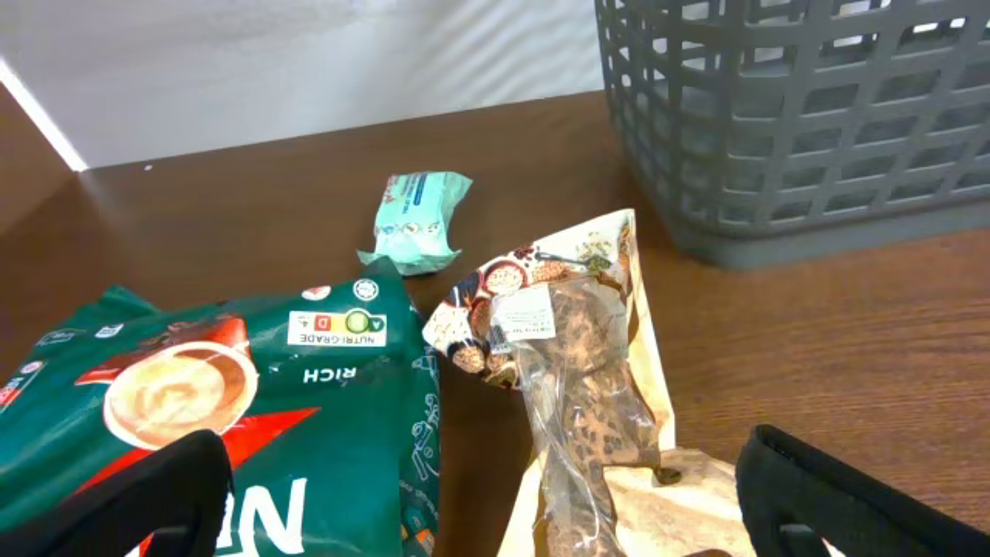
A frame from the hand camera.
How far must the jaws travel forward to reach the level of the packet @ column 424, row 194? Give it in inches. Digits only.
11.7
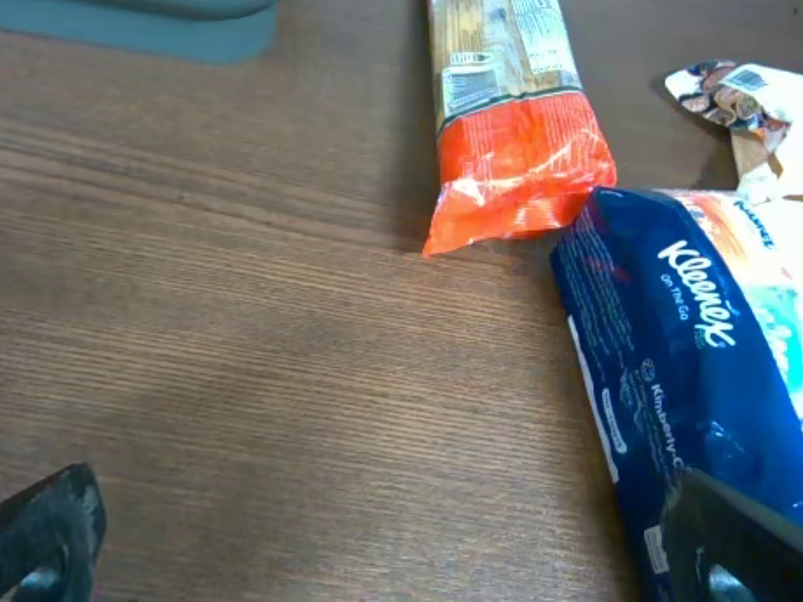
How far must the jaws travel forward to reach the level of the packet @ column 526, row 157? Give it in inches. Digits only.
6.5
